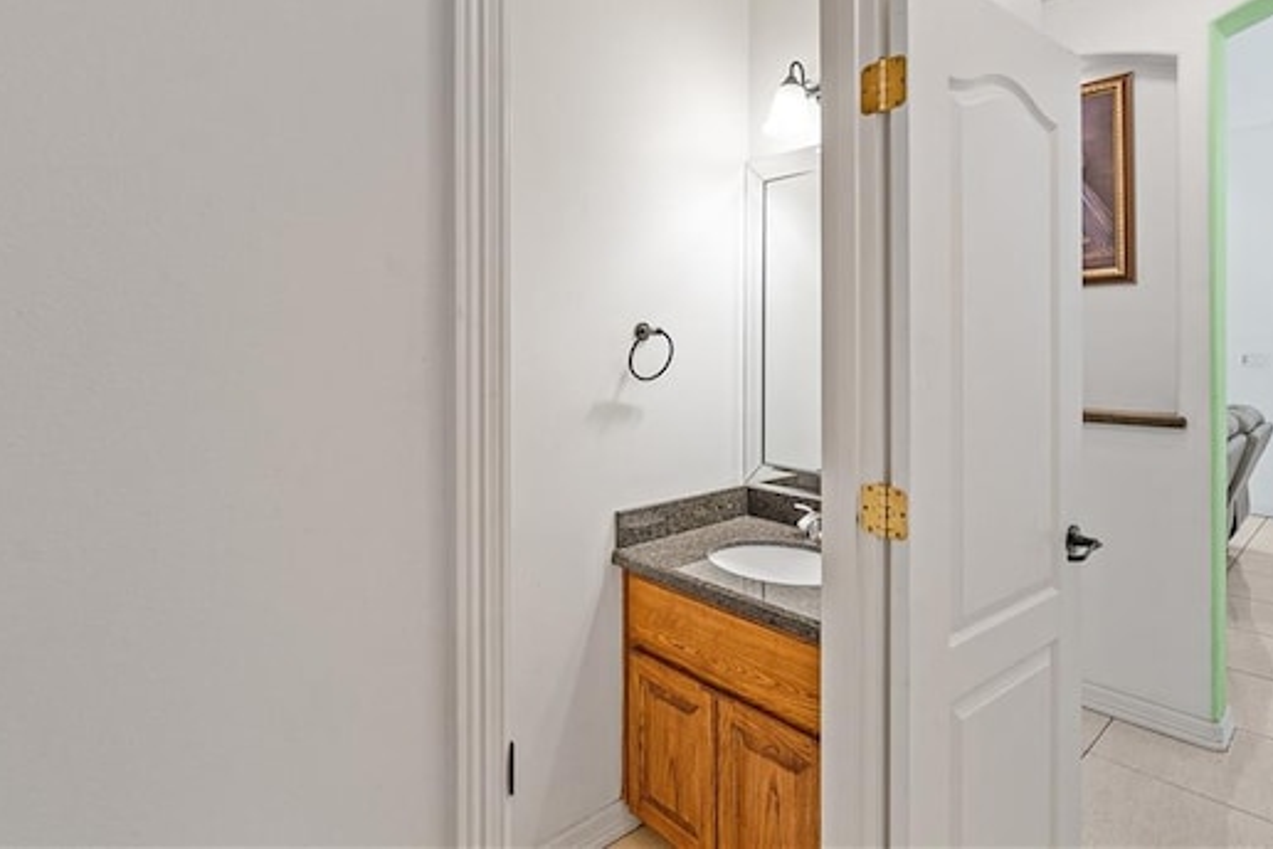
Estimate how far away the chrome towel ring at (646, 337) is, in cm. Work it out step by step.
Edge pixels: (646, 322), (646, 383)
Physical size ≈ 18.7 cm
Size in pixels = 383 − 322 = 61 px
Focal length ≈ 710 px
Depth = focal length × physical size / size in pixels = 710 × 18.7 / 61 = 217.7 cm
